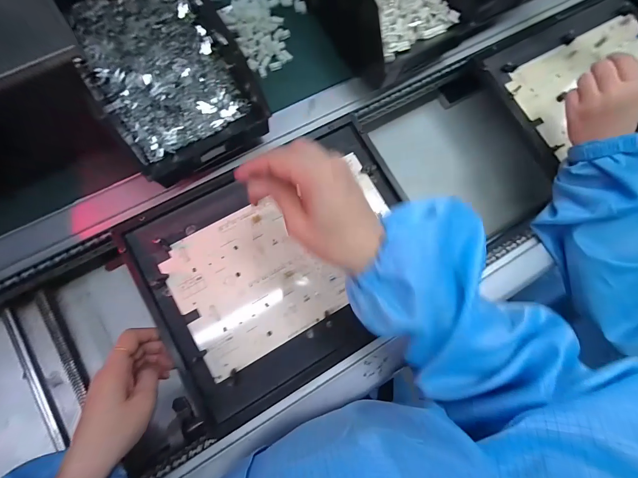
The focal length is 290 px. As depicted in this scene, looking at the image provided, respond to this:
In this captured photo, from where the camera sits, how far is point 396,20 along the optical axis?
14.95 inches

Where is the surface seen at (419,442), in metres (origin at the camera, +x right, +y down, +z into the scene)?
(0.071, 0.145, 0.203)

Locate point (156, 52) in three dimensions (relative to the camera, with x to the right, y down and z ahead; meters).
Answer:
(-0.181, -0.209, 0.319)

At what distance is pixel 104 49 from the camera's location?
0.300 m

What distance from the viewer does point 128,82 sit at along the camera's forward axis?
0.312m

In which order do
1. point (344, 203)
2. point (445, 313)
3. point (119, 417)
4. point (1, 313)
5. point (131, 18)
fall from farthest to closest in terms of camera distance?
point (1, 313) > point (131, 18) > point (119, 417) > point (445, 313) > point (344, 203)

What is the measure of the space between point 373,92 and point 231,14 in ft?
0.704

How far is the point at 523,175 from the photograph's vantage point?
472 mm

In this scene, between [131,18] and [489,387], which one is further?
[131,18]

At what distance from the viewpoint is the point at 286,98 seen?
0.392 m

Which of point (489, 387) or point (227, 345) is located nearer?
point (489, 387)

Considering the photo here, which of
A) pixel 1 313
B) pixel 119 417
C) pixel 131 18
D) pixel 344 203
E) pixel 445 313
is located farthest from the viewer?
pixel 1 313

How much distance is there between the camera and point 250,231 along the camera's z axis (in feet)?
1.197

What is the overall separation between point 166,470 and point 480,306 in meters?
0.366

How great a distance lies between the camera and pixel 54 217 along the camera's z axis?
362mm

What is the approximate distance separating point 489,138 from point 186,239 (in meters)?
0.513

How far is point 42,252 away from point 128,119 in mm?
187

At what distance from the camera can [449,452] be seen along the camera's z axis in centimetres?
19.1

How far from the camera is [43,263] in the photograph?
328 mm

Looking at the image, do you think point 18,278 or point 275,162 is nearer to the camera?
point 275,162

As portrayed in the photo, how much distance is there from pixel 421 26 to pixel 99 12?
1.251 feet

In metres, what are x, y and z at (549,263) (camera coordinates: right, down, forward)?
(0.307, 0.033, 0.381)

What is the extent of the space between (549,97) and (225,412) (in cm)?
63.0
